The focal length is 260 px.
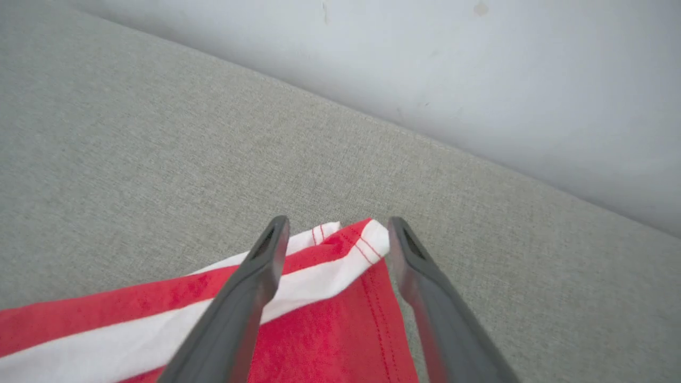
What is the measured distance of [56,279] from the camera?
154 millimetres

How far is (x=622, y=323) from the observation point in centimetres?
16.3

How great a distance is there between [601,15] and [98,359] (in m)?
0.326

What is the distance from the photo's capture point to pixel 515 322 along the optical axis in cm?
16.0

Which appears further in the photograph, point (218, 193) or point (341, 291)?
point (218, 193)

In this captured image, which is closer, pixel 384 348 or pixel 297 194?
pixel 384 348

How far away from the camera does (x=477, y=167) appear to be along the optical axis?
202 mm

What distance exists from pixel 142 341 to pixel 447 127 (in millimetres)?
315

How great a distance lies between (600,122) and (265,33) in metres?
0.327

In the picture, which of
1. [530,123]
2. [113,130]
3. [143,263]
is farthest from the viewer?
[530,123]

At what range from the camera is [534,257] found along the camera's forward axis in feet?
0.579

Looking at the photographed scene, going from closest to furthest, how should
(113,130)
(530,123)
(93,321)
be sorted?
(93,321), (113,130), (530,123)

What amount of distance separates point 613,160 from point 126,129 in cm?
42.4

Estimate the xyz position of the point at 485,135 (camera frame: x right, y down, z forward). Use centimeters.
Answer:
(16.0, -6.0, 28.4)

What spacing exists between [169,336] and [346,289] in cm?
9.5

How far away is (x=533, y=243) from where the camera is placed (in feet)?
0.592

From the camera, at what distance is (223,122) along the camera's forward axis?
20.5 cm

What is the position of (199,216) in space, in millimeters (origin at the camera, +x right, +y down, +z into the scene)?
(-92, 17, 175)

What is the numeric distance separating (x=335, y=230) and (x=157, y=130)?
0.158 m

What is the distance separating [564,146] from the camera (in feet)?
0.818

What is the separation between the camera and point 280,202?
182 millimetres

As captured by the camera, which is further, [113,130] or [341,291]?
[113,130]

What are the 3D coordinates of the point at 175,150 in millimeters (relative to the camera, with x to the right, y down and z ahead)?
(-121, -30, 193)
